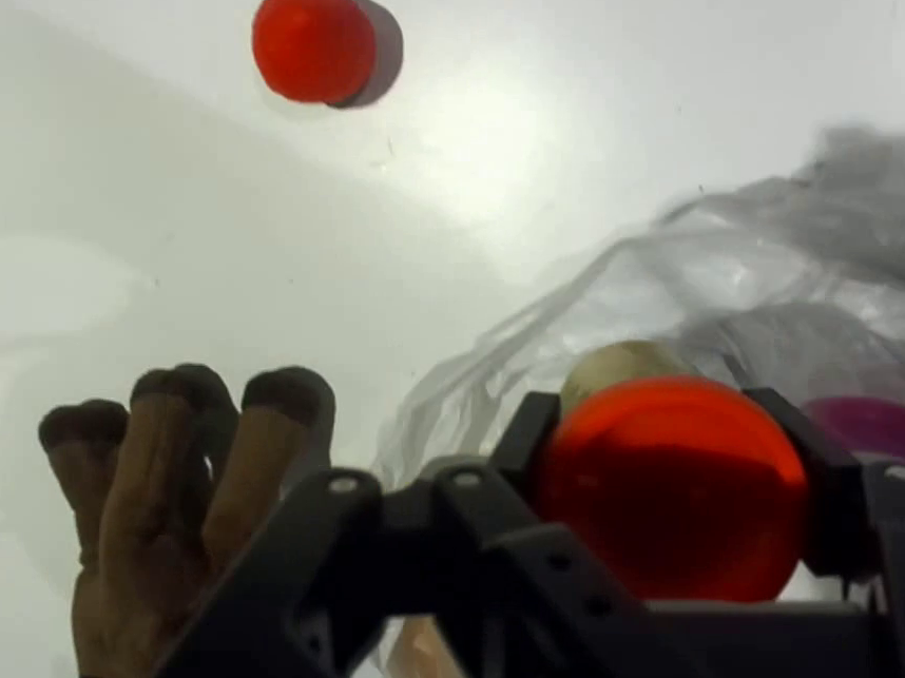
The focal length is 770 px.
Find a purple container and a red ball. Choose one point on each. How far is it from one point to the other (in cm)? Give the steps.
Purple container: pixel (881, 428), depth ≈ 27.7 cm
Red ball: pixel (314, 45), depth ≈ 27.2 cm
Offset in the image plane ≈ 24.3 cm
Depth offset = 27.7 − 27.2 = 0.5 cm
Total distance = √(offset in the image plane² + depth offset²) = √(24.3² + 0.5²) = 24.3 cm
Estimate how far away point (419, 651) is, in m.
0.31
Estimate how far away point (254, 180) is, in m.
0.33
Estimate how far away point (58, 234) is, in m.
0.36
